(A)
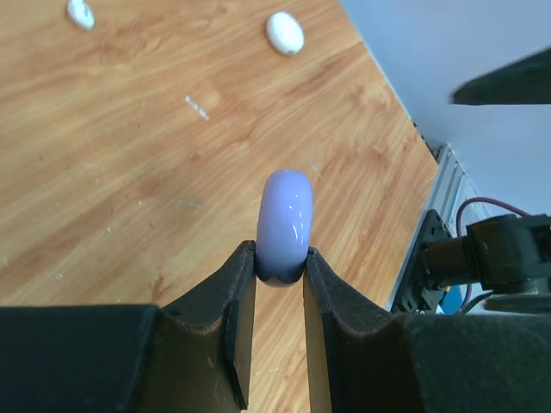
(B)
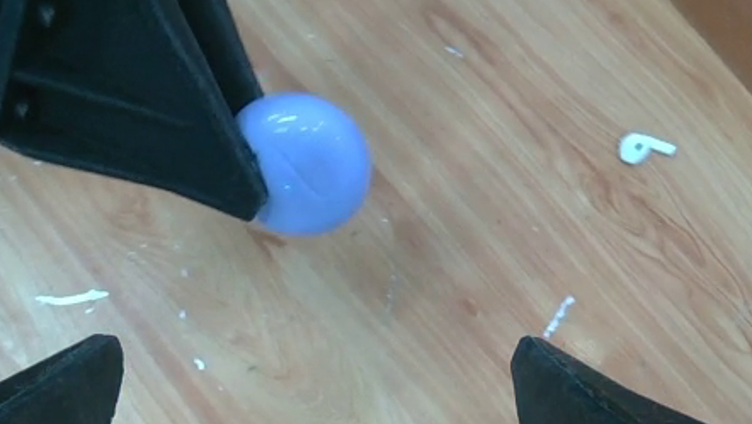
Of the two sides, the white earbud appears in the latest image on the right.
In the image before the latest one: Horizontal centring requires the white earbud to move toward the right.
